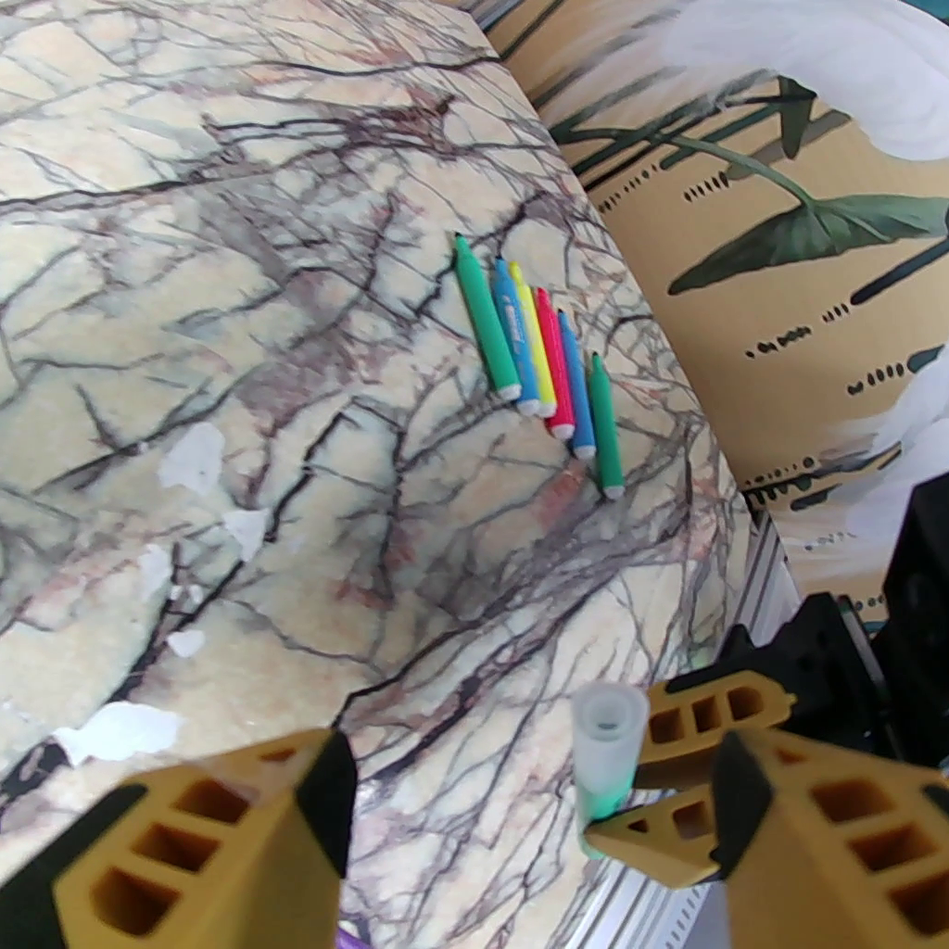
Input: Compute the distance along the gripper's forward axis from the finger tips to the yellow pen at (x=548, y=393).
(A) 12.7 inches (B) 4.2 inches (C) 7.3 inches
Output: A
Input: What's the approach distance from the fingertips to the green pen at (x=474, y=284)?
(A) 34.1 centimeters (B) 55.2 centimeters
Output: A
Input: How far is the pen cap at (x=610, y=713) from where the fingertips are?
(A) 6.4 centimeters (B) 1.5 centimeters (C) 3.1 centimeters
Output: C
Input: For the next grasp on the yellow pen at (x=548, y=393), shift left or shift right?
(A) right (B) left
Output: A
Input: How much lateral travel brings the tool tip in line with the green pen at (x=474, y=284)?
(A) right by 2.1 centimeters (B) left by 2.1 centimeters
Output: B
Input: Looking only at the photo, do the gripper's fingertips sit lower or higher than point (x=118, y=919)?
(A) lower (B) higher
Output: B
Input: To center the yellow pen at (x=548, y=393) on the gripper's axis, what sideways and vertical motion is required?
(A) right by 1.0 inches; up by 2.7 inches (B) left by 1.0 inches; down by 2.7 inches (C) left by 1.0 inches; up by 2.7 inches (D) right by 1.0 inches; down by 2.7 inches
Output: D
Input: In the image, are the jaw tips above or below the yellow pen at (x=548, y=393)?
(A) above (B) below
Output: B
